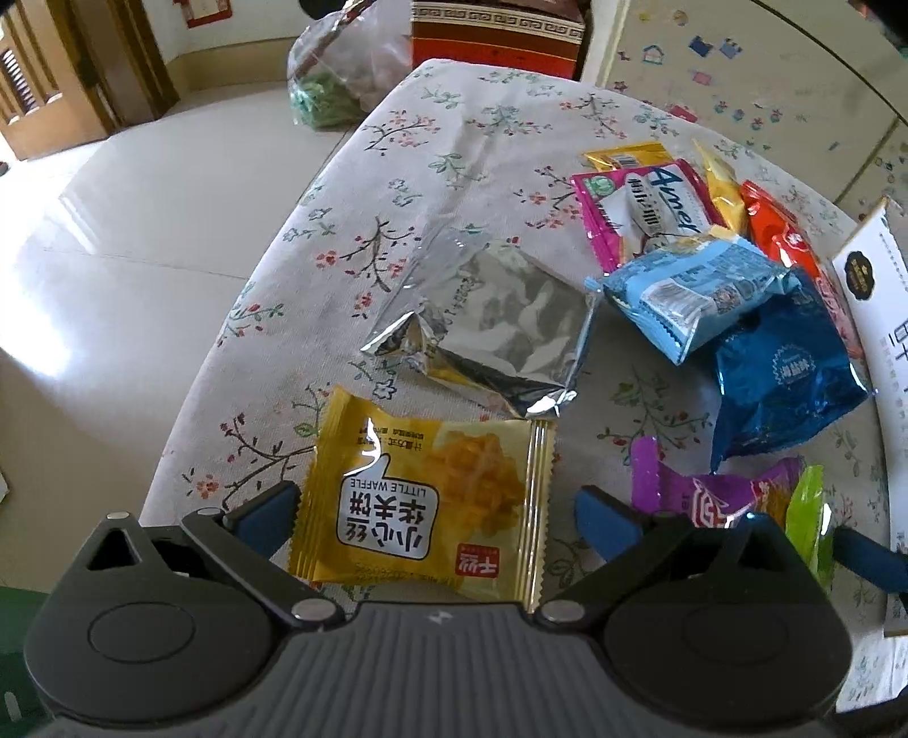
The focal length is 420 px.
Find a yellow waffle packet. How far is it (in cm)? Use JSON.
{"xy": [420, 500], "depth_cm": 12.8}
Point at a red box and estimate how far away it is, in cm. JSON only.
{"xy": [494, 40], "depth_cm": 37.7}
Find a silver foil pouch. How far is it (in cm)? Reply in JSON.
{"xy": [494, 317], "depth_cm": 14.8}
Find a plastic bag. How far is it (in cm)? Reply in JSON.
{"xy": [329, 74], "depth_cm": 55.7}
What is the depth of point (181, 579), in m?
0.061
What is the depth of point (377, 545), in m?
0.125
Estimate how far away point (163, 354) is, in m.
0.483
